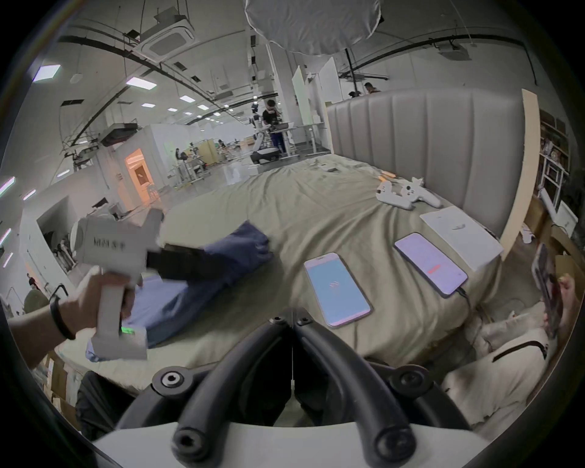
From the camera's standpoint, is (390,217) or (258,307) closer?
(258,307)

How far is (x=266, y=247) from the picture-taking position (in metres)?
0.395

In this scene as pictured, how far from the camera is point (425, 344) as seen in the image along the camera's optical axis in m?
0.168

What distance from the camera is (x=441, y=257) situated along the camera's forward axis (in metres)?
0.252

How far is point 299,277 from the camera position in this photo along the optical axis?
0.324m

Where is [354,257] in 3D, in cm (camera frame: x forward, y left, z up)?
(33.2, -12.4, -4.8)

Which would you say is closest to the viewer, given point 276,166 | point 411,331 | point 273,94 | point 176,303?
point 411,331

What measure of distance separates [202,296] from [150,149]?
777.6cm

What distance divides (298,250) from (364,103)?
722 millimetres

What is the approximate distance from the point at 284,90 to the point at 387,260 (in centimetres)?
633.5

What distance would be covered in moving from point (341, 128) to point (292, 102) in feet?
17.501

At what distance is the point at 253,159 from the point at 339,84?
2.663 meters

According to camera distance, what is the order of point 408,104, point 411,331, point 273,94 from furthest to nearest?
point 273,94, point 408,104, point 411,331

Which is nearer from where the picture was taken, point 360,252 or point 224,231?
point 360,252

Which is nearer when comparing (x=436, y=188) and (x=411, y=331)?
(x=411, y=331)

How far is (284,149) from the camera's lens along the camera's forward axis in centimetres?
425.6

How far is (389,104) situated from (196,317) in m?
0.865

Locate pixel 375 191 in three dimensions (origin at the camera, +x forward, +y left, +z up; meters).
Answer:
(0.536, -0.282, 0.144)

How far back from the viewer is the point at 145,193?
5.180 meters

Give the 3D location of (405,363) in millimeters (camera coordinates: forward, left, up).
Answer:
(163, -160, -182)

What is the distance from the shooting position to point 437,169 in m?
0.389

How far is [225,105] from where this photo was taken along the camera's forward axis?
560.0 cm

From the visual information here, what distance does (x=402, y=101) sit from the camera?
0.397 meters
